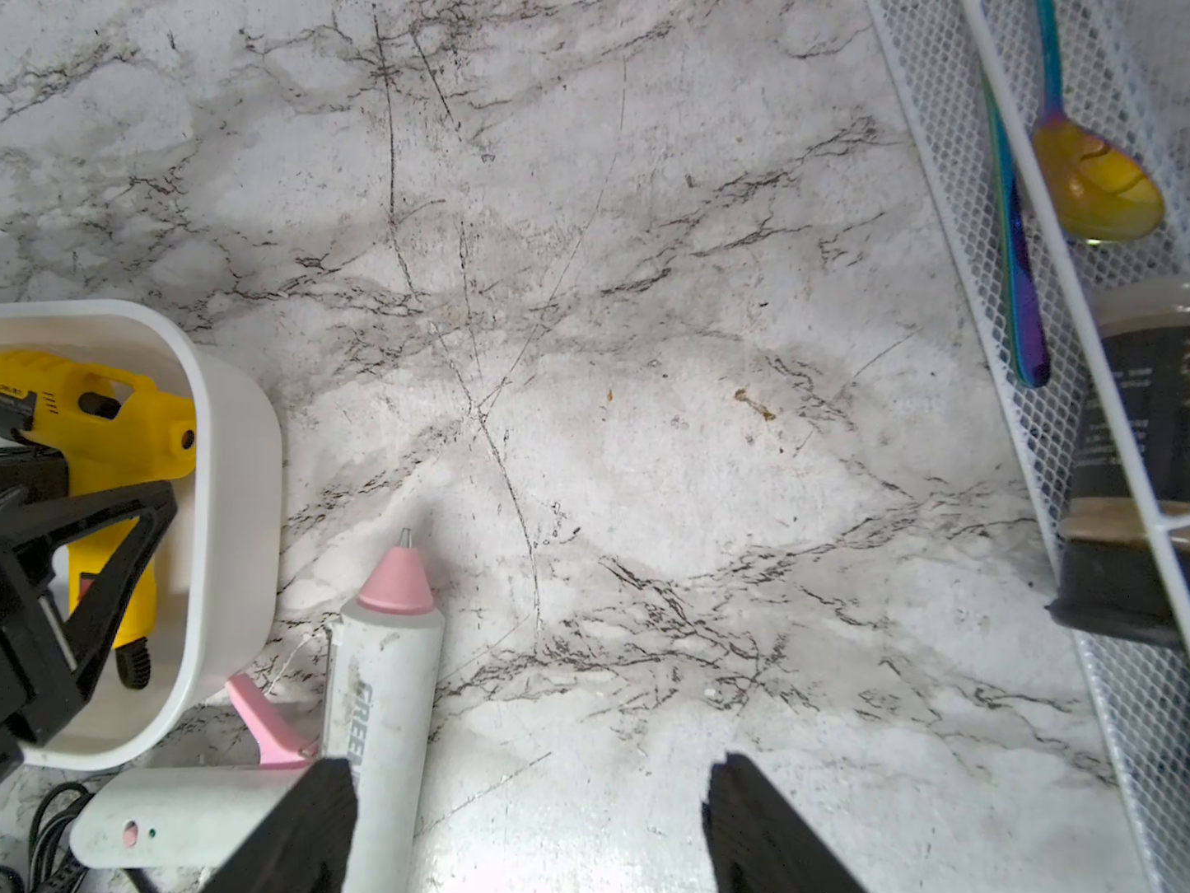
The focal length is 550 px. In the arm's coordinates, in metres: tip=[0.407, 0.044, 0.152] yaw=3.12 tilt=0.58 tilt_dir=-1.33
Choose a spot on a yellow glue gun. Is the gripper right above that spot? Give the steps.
Yellow glue gun: pixel (124, 434)
Where the gripper would land: (591, 645)
Gap right in the picture ≈ -0.192 m
Gap up in the picture ≈ 0.081 m
Picture right, in the arm's axes = (cos(yaw), sin(yaw)) = (cos(3.12), sin(3.12)) = (-1.000, 0.022)
Picture up, in the arm's axes = (-sin(yaw), cos(yaw)) = (-0.022, -1.000)
Move = gap right × picture right + gap up × picture up = -0.192 × (-1.000, 0.022) + 0.081 × (-0.022, -1.000) = (0.190, -0.085) m
Target = tip + move = (0.407, 0.044) + (0.190, -0.085) = (0.597, -0.041) m
Distance to move = √(0.190² + (-0.085)²) = 0.208 m
Lined up (within 0.02 m)? 0.208 ≥ 0.02, so no
